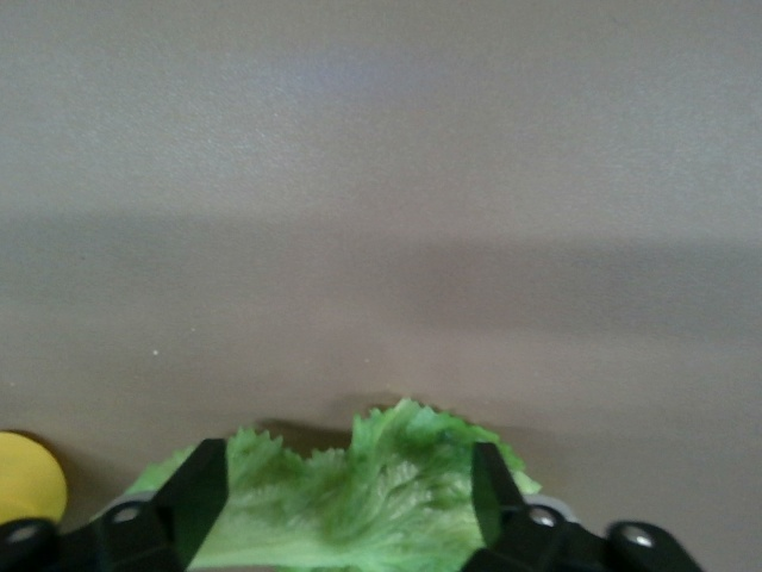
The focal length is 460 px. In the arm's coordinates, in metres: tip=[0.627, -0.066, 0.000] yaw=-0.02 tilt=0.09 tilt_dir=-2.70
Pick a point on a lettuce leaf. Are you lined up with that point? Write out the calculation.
Lettuce leaf: pixel (357, 505)
Where the gripper would land: (353, 455)
Gap right in the image: about 0.003 m
Gap up in the image: about -0.010 m
Image right, in the arm's axes = (cos(yaw), sin(yaw)) = (cos(-0.02), sin(-0.02)) = (1.000, -0.020)
Image up, in the arm's axes = (-sin(yaw), cos(yaw)) = (0.020, 1.000)
Move = gap right * image right + gap up * image up = 0.003 * (1.000, -0.020) + (-0.010) * (0.020, 1.000) = (0.003, -0.010) m
Goal = tip + move = (0.627, -0.066) + (0.003, -0.010) = (0.630, -0.076) m
Length of the move = sqrt(0.003^2 + (-0.010)^2) = 0.010 m
Lined up (within 0.02 m)? 0.010 < 0.02, so yes
